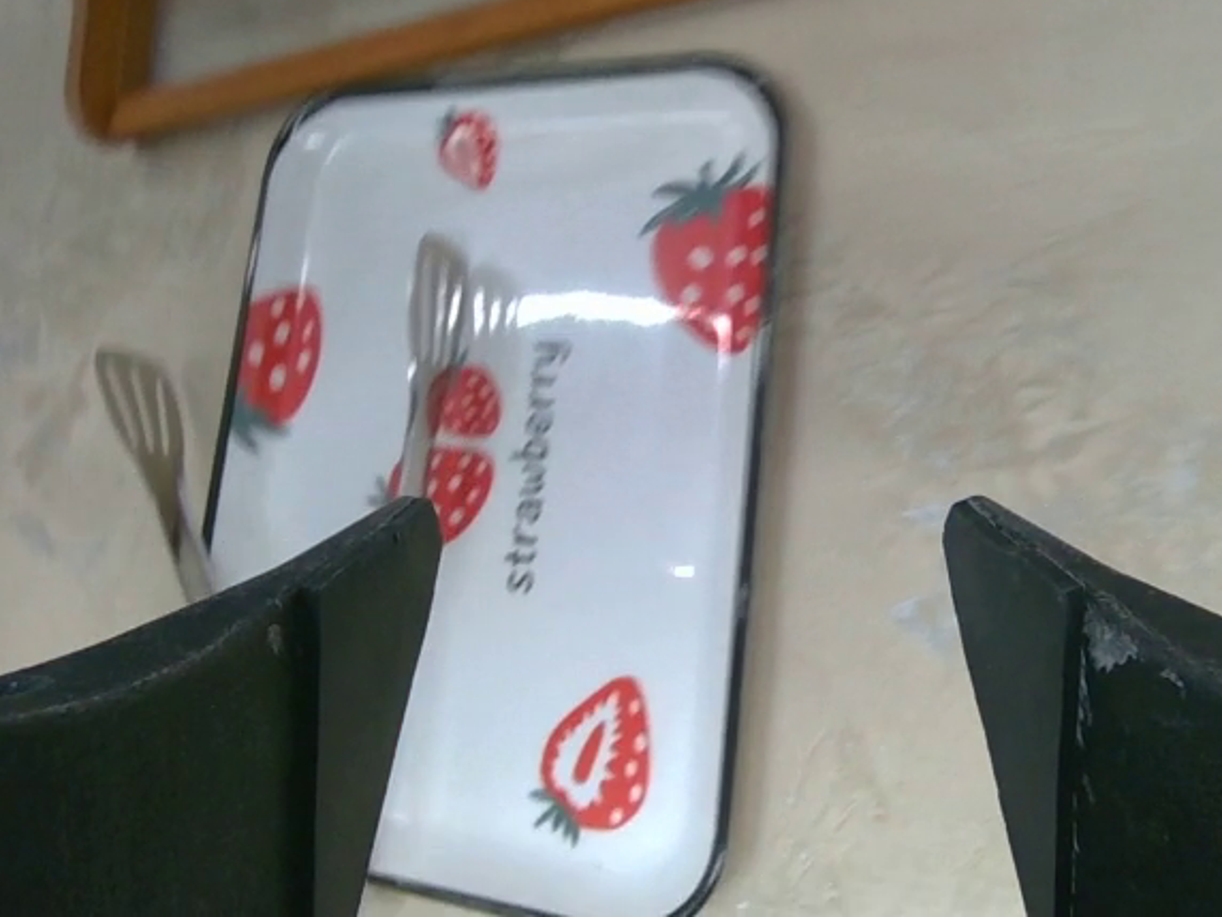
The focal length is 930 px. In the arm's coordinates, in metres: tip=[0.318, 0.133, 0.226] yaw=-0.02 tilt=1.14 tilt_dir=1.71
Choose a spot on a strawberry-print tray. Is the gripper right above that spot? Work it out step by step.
Strawberry-print tray: at (592, 178)
Where the gripper would land: (885, 575)
Error right in the picture ≈ -0.120 m
Error up in the picture ≈ 0.177 m
Picture right, in the arm's axes = (cos(yaw), sin(yaw)) = (cos(-0.02), sin(-0.02)) = (1.000, -0.020)
Picture up, in the arm's axes = (-sin(yaw), cos(yaw)) = (0.020, 1.000)
Move = error right × picture right + error up × picture up = -0.120 × (1.000, -0.020) + 0.177 × (0.020, 1.000) = (-0.116, 0.179) m
Goal = tip + move = (0.318, 0.133) + (-0.116, 0.179) = (0.202, 0.312) m
Distance to move = √((-0.116)² + 0.179²) = 0.213 m
Lined up (within 0.02 m)? 0.213 ≥ 0.02, so no
